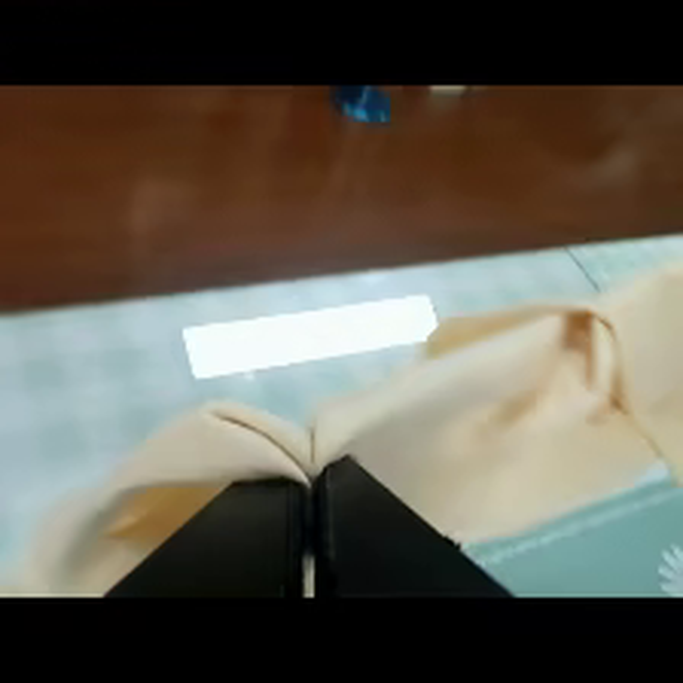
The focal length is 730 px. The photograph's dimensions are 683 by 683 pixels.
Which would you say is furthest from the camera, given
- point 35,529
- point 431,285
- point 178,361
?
point 431,285

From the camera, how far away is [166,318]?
82.2cm

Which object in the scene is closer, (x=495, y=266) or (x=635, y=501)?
(x=635, y=501)

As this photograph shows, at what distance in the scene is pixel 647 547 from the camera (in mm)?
807

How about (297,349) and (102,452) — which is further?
(297,349)

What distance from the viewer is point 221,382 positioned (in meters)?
0.79

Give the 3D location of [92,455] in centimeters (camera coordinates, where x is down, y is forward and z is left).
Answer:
(9.7, 69.4, 21.3)

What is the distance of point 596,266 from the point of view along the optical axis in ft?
3.65

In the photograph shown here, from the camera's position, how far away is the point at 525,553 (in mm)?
759

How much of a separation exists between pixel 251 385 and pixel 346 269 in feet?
0.88

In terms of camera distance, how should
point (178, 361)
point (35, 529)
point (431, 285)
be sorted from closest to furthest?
point (35, 529)
point (178, 361)
point (431, 285)

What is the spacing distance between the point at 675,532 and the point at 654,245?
548 mm

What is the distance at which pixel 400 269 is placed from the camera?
3.236ft

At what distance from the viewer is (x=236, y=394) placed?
78.3cm

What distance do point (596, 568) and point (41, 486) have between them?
564 mm

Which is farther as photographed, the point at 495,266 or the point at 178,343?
the point at 495,266

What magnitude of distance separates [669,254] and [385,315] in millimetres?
567

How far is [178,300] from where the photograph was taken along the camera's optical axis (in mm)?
844

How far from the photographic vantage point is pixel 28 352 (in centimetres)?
74.5

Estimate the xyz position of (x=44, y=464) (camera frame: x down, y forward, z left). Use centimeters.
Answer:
(10.3, 67.5, 25.2)

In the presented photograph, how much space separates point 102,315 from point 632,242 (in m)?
0.85

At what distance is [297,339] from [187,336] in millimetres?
128

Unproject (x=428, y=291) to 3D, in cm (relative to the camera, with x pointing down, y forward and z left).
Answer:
(-8.3, 97.4, -14.7)
